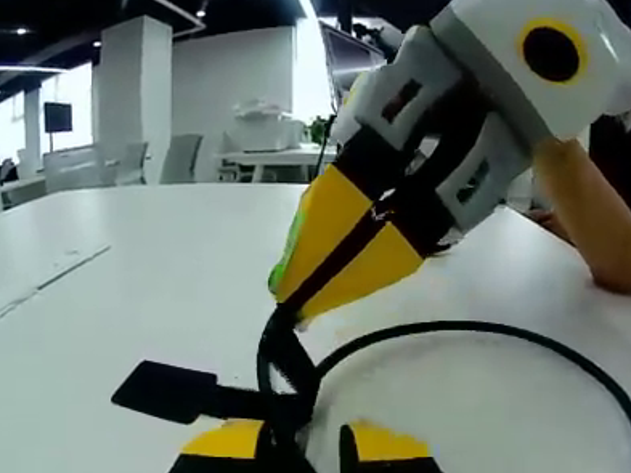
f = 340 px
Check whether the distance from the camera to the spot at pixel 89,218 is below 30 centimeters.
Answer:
no
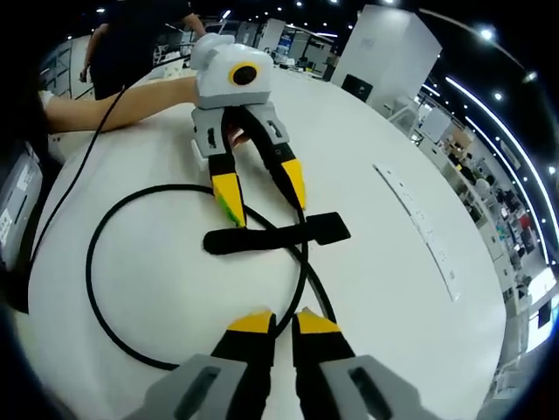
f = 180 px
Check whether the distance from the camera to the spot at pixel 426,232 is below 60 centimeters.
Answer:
yes
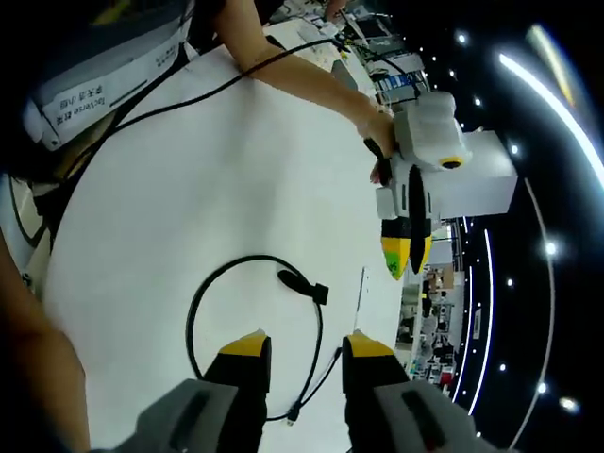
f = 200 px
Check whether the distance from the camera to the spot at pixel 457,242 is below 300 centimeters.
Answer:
no
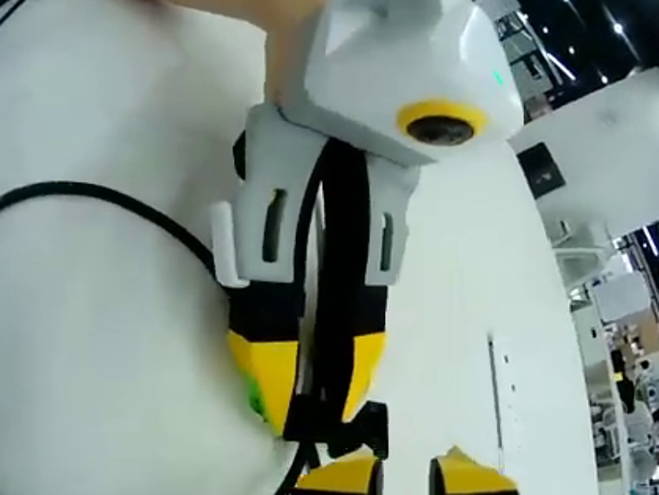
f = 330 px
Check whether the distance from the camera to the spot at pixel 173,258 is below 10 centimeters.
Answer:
no
